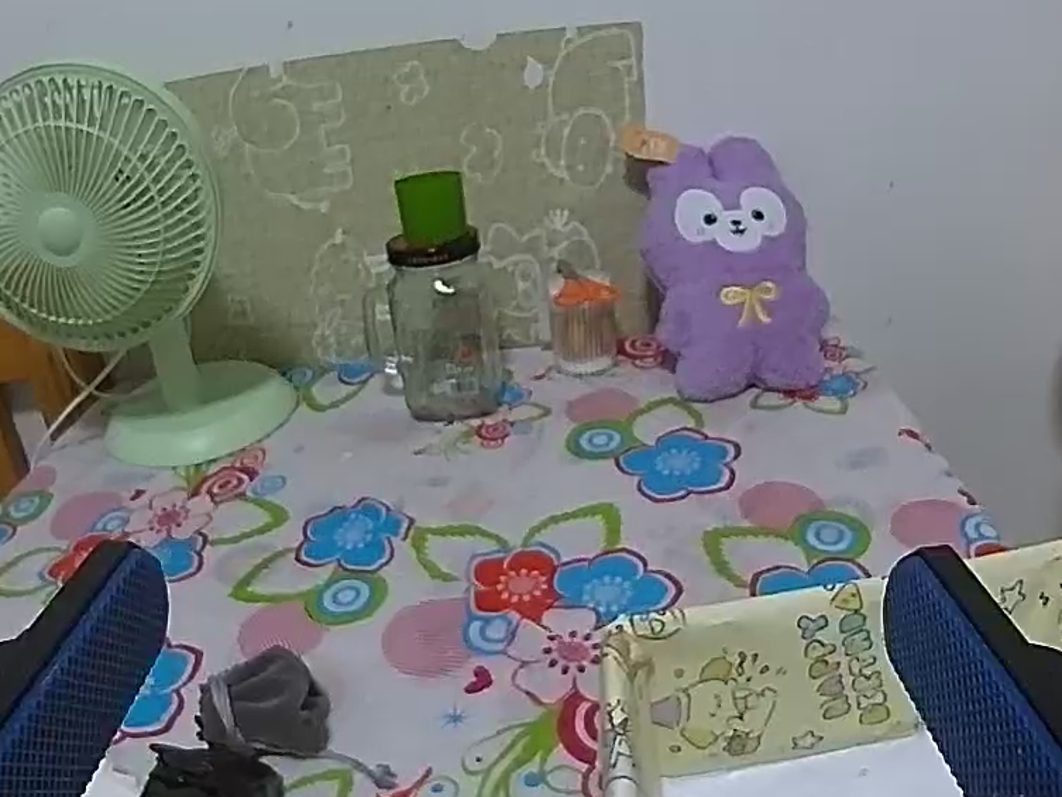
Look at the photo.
**If a person described the green fan as being to the left of the purple plush rabbit here, did they get it right?
A. yes
B. no**
A.

**For an arm entering from the left edge of the camera's view, which of the green fan or the purple plush rabbit is first in line?
A. the green fan
B. the purple plush rabbit**
A.

**Hit the yellow patterned box at column 777, row 677 sideways toward the nearest side edge of the frame. Which way is that, left or right?
A. left
B. right**
B.

